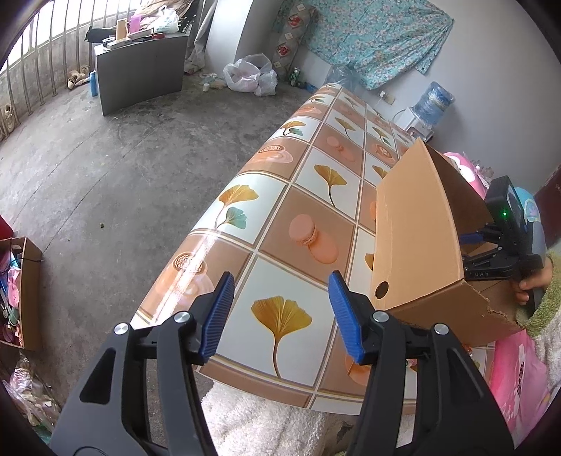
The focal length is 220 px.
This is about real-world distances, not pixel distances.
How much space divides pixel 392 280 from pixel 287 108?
4.742ft

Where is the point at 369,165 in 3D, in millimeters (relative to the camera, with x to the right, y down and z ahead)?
(156, -104, 358)

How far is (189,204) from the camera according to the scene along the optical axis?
737 millimetres

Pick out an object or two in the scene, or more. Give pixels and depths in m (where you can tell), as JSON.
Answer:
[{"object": "pink bag", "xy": [518, 378]}, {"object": "table", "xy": [280, 196], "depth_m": 0.238}, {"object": "grey cabinet", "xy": [140, 66], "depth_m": 0.746}]

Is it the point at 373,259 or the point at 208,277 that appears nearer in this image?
the point at 208,277

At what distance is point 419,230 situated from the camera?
0.180 meters

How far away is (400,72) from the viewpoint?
4.369 feet

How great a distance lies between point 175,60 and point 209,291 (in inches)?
54.18

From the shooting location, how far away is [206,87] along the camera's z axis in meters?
1.164

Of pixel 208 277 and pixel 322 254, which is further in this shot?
pixel 322 254

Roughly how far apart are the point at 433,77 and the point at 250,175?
2.109 metres

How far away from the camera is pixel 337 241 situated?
9.25 inches

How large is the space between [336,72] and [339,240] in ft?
5.733

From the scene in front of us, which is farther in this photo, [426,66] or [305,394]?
[426,66]

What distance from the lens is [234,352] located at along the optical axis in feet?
0.466

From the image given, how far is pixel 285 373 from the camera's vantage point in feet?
0.475

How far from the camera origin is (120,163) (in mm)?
709

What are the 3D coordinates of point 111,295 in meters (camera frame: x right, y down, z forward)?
(-0.525, 0.221, 0.478)
